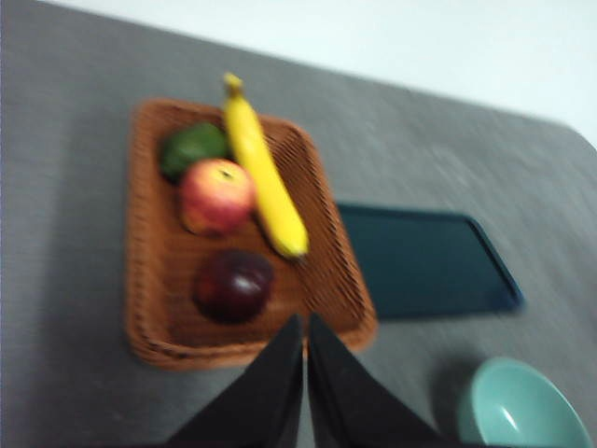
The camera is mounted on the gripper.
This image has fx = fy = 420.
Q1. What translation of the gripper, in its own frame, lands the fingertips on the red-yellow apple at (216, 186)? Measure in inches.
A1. left: 3.1, down: 1.1 and forward: 10.0

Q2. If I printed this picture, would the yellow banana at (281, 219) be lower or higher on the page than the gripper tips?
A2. higher

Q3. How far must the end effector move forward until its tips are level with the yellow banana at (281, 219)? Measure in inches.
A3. 11.1

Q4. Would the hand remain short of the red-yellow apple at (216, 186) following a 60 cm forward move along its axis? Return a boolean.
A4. false

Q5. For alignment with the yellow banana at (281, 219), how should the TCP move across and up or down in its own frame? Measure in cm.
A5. left: 2.5 and down: 6.9

